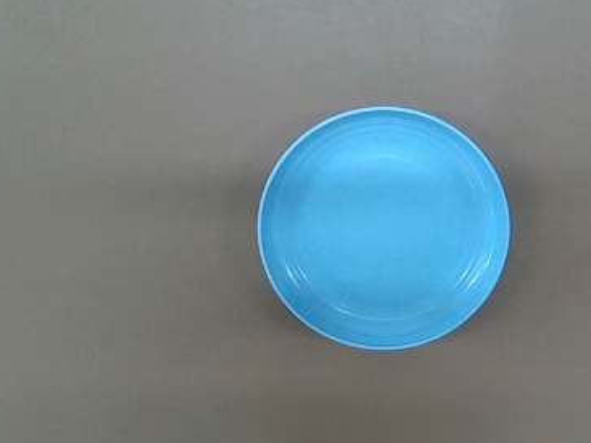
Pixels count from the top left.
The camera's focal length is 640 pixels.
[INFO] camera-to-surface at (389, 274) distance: 20.5 in.
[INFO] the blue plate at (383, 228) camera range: 20.2 in.
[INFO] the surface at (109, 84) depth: 20.3 in.
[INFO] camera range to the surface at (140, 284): 21.8 in.
